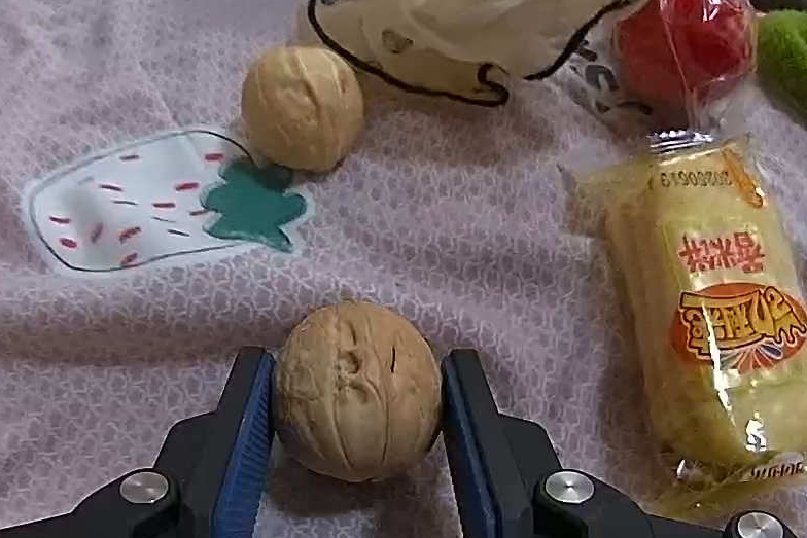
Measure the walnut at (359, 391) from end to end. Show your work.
True span ≈ 3.0 cm
Opposite edges: (273, 391), (440, 391)
Apparent span = 440 - 273 = 167 px
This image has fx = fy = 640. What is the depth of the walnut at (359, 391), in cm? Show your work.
Depth = focal length · true span / apparent span = 640 · 3.0 / 167 = 11.5 cm
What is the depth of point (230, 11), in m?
0.22
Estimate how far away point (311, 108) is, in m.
0.16
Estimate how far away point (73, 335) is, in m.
0.13
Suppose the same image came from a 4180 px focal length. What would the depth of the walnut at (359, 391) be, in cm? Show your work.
Depth = focal length · true span / apparent span = 4180 · 3.0 / 167 = 75.1 cm
